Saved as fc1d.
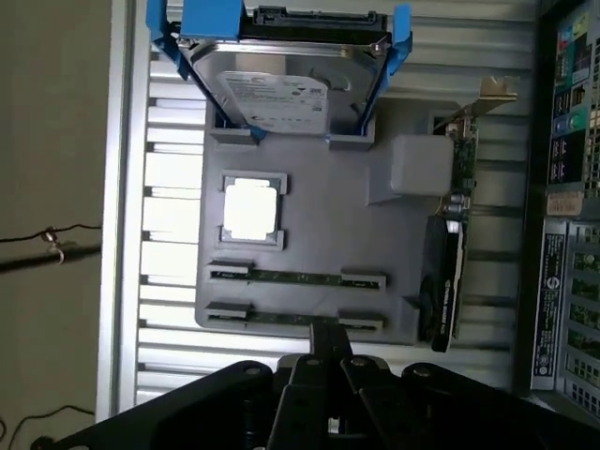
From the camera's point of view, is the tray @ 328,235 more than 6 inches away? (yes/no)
yes
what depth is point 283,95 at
roughly 8.7 inches
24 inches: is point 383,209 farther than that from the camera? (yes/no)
no
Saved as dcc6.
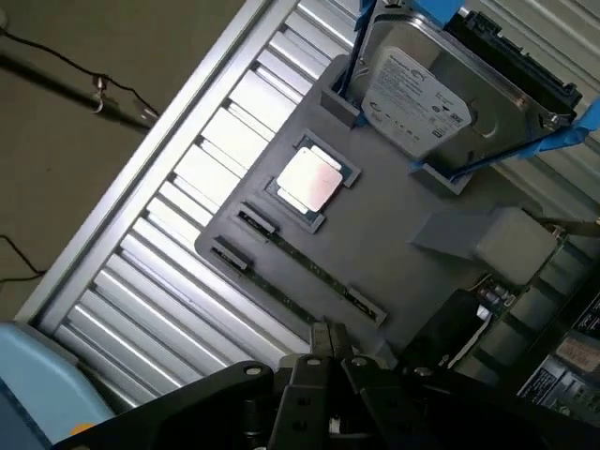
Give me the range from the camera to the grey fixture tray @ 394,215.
roughly 12.0 inches
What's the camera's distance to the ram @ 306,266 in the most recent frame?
roughly 12.1 inches
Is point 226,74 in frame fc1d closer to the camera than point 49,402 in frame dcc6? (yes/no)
yes
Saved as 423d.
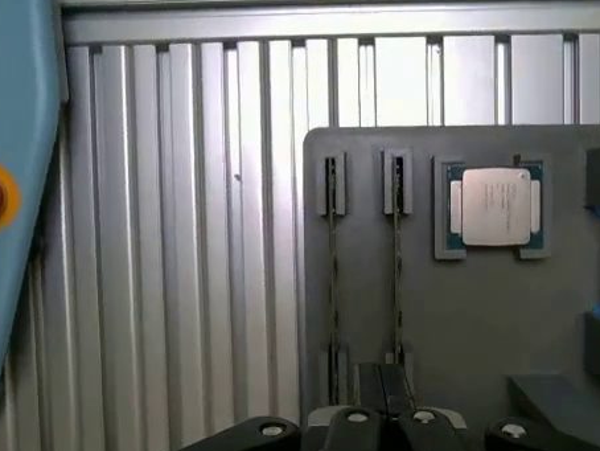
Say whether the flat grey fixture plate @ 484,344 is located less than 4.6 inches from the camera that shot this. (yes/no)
no
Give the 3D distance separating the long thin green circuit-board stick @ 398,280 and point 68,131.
roughly 8.5 inches
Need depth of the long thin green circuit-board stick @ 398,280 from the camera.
roughly 11.5 inches
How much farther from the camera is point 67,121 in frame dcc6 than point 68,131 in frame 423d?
34.4 inches
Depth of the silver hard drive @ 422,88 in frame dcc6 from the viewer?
roughly 7.8 inches
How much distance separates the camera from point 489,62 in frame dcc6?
roughly 6.2 inches
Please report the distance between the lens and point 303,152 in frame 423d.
roughly 12.0 inches
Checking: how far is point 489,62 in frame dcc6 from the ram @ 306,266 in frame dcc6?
roughly 7.8 inches
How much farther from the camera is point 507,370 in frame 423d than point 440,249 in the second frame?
2.1 inches
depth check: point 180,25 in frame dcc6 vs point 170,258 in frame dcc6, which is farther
point 180,25 in frame dcc6
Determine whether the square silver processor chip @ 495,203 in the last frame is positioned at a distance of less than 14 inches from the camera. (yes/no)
yes
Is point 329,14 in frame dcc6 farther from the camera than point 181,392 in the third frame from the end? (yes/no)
yes
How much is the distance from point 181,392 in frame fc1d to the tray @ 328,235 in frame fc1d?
roughly 9.2 inches
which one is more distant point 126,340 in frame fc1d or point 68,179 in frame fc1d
point 68,179 in frame fc1d
